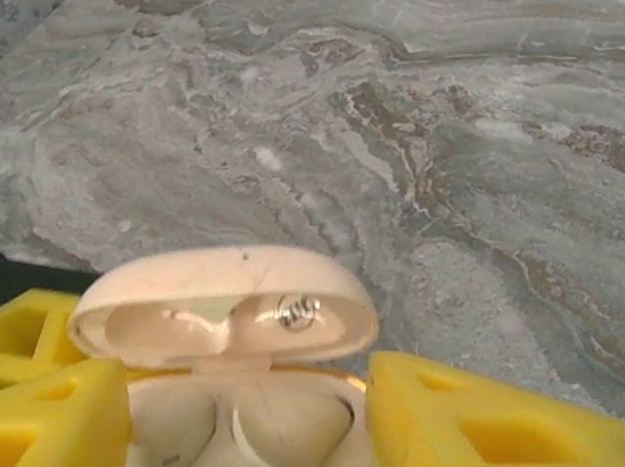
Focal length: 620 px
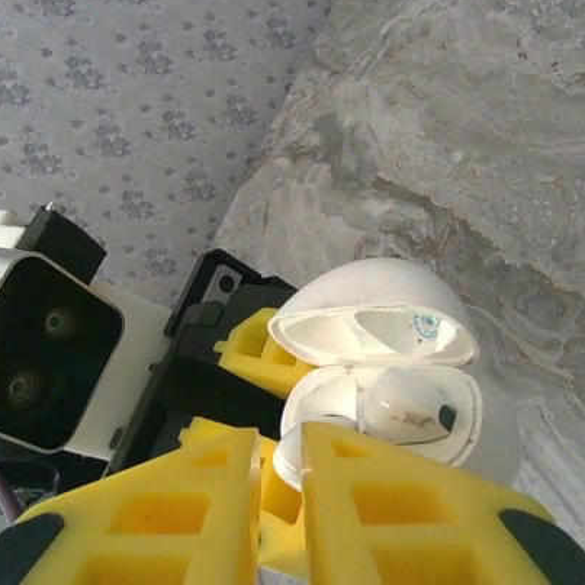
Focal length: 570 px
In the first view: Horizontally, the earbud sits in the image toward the left.
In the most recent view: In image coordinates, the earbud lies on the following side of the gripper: right.
